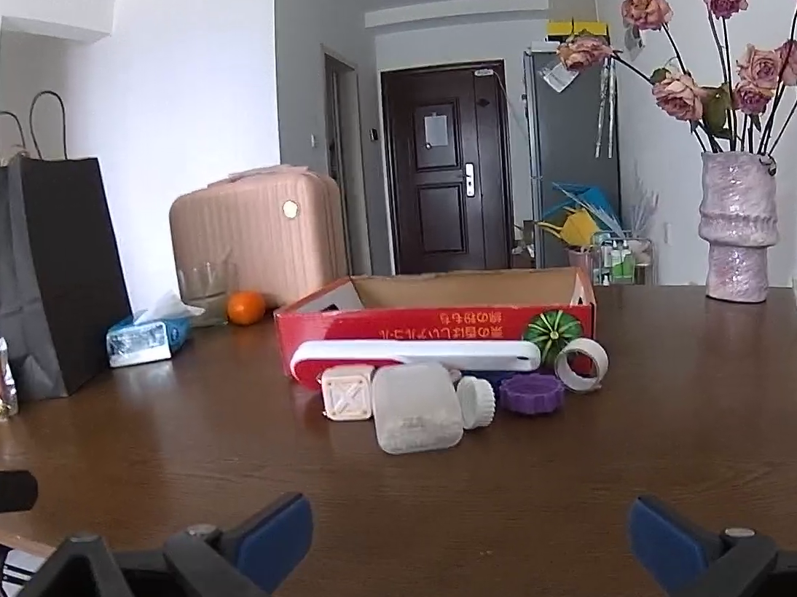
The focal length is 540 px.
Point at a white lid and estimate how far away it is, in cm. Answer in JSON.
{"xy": [477, 401], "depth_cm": 40.2}
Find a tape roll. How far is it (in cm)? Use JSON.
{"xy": [583, 365], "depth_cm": 49.5}
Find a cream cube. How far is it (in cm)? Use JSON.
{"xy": [348, 394], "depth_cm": 44.3}
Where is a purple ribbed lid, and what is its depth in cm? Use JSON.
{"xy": [532, 394], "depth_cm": 42.7}
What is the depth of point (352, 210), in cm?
418.9
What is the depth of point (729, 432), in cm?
38.4
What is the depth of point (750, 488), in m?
0.307
